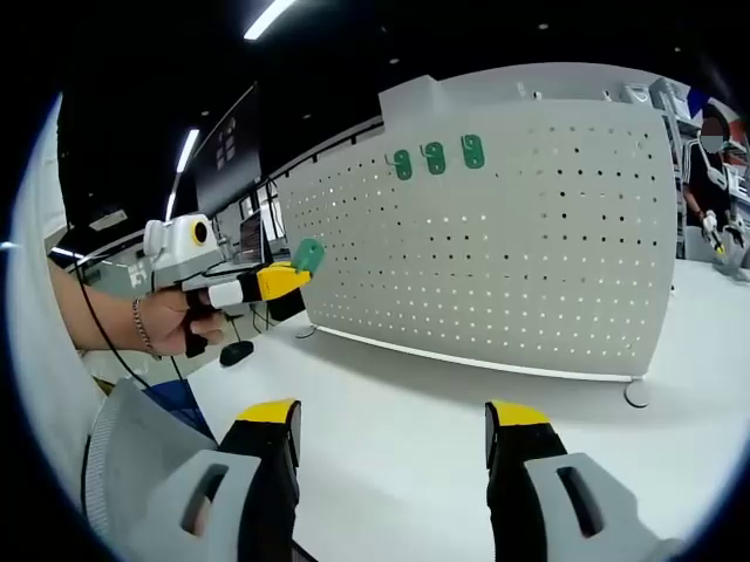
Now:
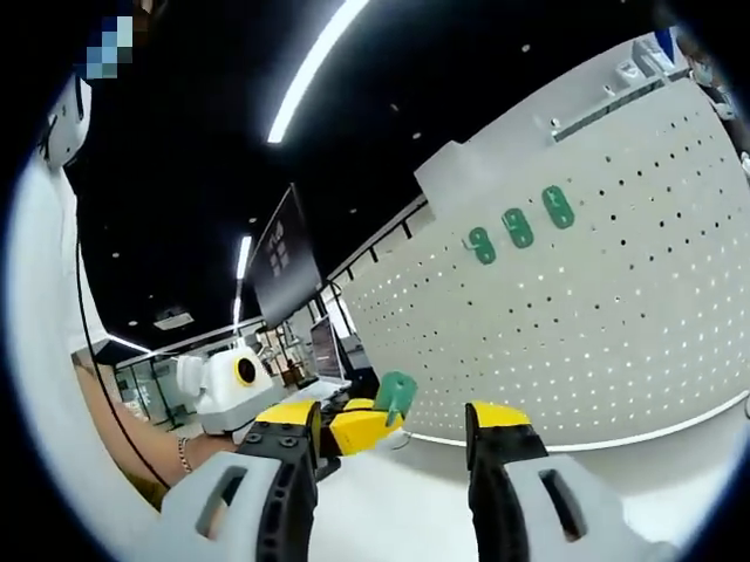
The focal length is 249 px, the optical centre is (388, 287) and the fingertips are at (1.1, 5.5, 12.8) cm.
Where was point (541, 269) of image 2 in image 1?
[446, 195]
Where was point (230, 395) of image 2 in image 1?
[186, 250]
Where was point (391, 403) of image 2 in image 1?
[303, 262]
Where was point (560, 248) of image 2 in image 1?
[466, 183]
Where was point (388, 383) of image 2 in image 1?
[303, 247]
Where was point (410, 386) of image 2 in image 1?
[320, 251]
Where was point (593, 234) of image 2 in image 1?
[497, 180]
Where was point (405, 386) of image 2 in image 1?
[316, 251]
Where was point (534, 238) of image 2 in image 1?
[446, 169]
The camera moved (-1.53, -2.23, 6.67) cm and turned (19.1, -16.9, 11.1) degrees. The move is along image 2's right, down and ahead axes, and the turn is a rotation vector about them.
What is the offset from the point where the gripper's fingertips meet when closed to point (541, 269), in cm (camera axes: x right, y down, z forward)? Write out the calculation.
In image 1: (446, 195)
Lens distortion: too large to triangulate
Depth by eye ~ 22.9 cm
Right of the camera ~ 16.4 cm
Down from the camera ~ -1.9 cm
From the fingertips = (right, down, depth) - fingertips = (16.4, -1.9, 22.9) - (1.1, 5.5, 12.8) = (15.3, -7.4, 10.1) cm
Between the fingers? no
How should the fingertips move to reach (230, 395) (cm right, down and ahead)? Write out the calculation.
In image 1: (186, 250)
Lens distortion: too large to triangulate
Depth by eye ~ 15.4 cm
Right of the camera ~ -12.6 cm
Down from the camera ~ 8.5 cm
From the fingertips = (right, down, depth) - fingertips = (-12.6, 8.5, 15.4) - (1.1, 5.5, 12.8) = (-13.7, 3.0, 2.6) cm
Between the fingers? no
